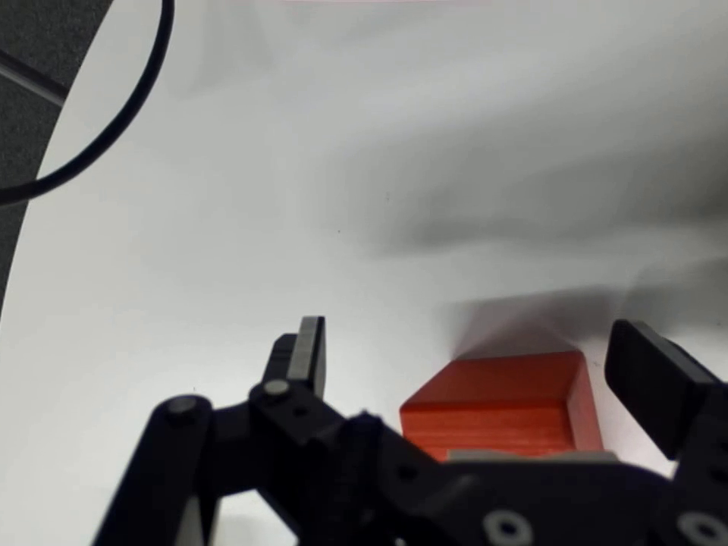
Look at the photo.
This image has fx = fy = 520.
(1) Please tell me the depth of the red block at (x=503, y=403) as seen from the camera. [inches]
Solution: About 5.9 inches from the camera.
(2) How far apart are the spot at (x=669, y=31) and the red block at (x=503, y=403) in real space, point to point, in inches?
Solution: About 4.8 inches.
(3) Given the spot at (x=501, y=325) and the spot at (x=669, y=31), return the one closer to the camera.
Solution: The spot at (x=669, y=31) is closest.
